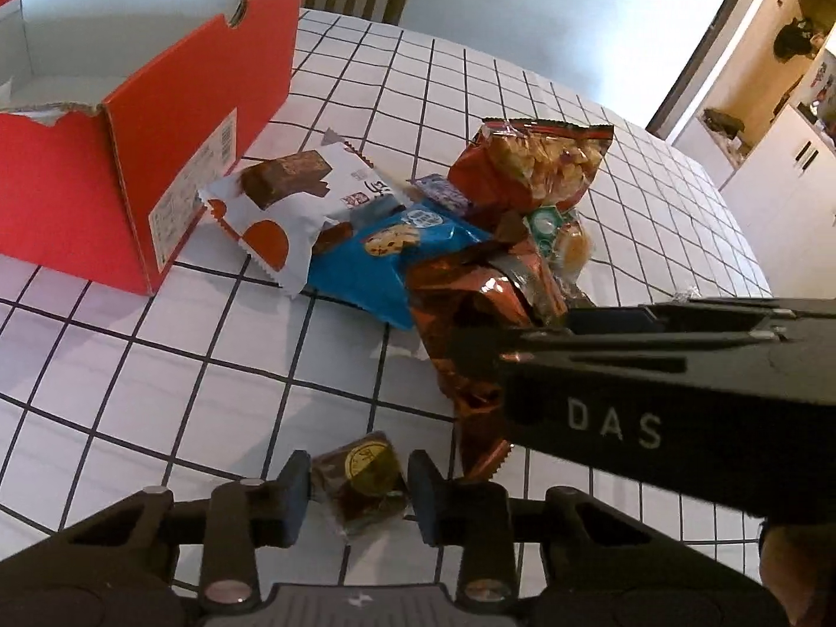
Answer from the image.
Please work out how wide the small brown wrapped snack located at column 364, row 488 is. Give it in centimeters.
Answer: 2.8cm
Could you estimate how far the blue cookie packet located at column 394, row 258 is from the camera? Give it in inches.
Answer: 7.2in
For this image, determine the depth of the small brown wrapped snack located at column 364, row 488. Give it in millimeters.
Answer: 136mm
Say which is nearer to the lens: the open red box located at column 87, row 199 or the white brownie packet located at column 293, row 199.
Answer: The open red box
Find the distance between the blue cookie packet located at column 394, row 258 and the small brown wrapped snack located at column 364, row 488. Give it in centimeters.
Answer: 9.7cm
